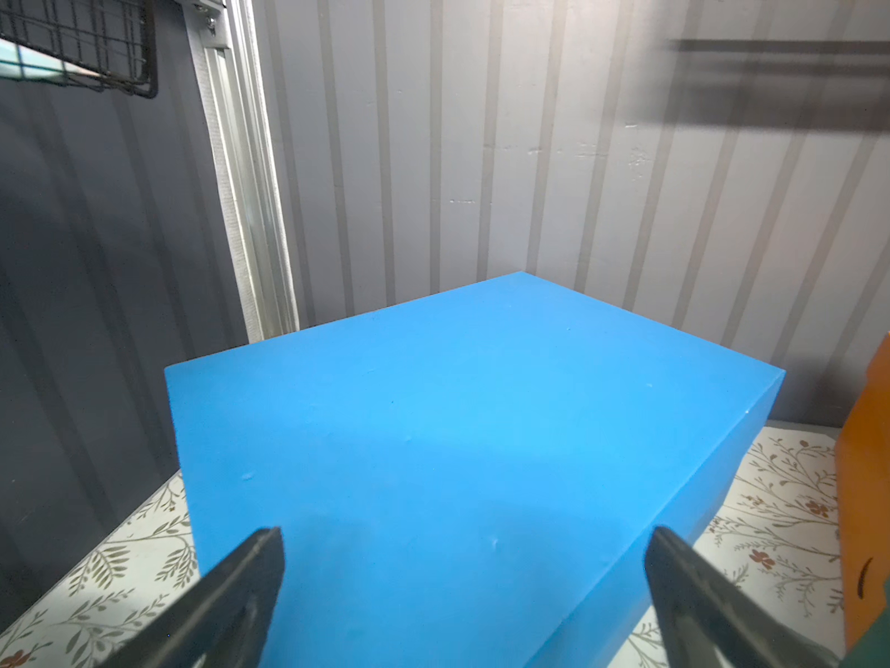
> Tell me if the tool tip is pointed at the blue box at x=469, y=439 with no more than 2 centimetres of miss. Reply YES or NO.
NO
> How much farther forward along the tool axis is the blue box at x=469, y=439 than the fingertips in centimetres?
about 8.4 centimetres
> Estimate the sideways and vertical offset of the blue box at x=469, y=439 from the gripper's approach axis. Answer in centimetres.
right: 0.5 centimetres, down: 4.2 centimetres
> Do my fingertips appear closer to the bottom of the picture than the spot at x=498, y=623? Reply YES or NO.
NO
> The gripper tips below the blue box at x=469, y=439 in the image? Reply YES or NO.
YES
